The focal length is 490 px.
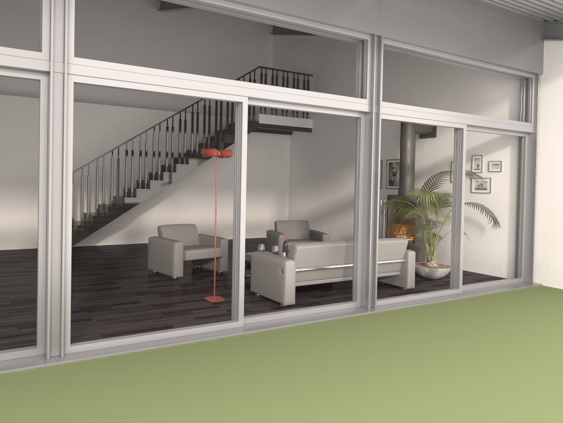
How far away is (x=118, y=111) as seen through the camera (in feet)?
34.6

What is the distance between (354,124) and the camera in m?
10.7

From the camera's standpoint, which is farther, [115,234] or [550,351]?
[115,234]

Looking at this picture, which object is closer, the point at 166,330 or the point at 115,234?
the point at 166,330

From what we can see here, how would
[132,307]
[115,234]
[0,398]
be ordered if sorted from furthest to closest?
1. [115,234]
2. [132,307]
3. [0,398]

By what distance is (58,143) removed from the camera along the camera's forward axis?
377 centimetres

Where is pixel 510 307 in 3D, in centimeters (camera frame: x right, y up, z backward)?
(271, -135, -577)

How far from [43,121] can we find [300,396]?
2795 millimetres

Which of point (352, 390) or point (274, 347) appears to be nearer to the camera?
point (352, 390)

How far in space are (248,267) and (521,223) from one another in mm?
4106

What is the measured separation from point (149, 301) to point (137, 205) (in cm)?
548

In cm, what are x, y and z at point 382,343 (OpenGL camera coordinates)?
(90, -134, -433)

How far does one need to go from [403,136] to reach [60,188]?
6.21 meters

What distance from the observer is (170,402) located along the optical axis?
10.1 ft

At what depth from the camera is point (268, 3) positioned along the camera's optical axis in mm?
4663

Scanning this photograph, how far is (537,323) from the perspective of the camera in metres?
5.11

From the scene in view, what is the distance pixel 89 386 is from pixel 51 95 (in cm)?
213

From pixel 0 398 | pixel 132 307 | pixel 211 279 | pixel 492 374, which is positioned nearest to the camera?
pixel 0 398

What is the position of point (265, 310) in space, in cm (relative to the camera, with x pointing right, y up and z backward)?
(-18, -130, -536)

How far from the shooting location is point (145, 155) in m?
9.90

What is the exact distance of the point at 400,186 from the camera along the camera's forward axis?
28.3 feet

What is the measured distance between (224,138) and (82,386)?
26.0ft

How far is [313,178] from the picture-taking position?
1199 centimetres
